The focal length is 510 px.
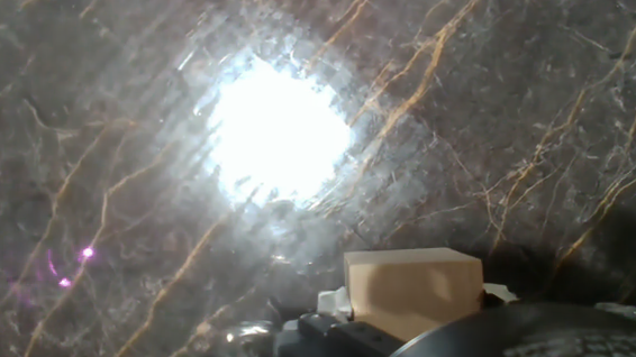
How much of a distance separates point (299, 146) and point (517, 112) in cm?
10.3

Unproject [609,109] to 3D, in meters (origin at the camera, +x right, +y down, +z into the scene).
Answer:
(0.136, -0.032, 0.238)

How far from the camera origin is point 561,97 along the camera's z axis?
0.782ft

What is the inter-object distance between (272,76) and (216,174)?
0.173 ft

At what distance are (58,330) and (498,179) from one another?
0.21m

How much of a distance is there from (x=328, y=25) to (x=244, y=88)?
0.05m

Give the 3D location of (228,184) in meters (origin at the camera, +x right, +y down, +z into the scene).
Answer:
(-0.042, 0.003, 0.237)

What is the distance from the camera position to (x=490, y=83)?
23.9cm

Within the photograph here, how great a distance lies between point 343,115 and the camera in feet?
0.78

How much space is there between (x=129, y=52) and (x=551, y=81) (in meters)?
0.20

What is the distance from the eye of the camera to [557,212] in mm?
237

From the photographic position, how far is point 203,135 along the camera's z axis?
9.36 inches

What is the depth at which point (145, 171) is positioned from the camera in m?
0.24

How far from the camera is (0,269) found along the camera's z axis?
0.23 m

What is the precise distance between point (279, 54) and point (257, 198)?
2.68 inches

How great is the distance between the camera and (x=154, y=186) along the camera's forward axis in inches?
9.32

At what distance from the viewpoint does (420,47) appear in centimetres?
23.9

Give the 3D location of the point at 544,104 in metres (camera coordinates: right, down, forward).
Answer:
(0.106, -0.034, 0.238)
